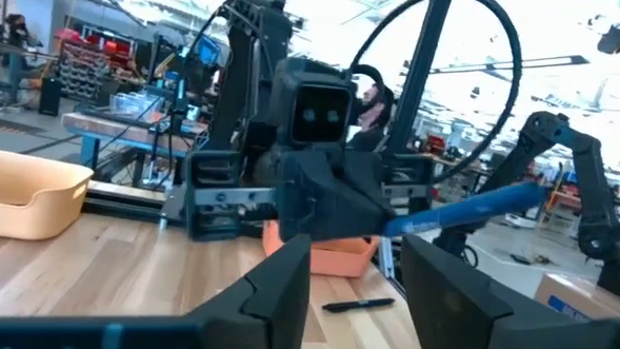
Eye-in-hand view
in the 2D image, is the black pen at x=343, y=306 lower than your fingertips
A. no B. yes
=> B. yes
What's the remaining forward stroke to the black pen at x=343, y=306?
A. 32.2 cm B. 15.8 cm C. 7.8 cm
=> A. 32.2 cm
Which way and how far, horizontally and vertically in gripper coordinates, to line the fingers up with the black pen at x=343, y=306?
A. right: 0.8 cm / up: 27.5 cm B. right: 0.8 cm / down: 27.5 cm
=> B. right: 0.8 cm / down: 27.5 cm
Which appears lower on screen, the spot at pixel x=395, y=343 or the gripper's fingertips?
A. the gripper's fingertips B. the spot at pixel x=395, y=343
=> B. the spot at pixel x=395, y=343
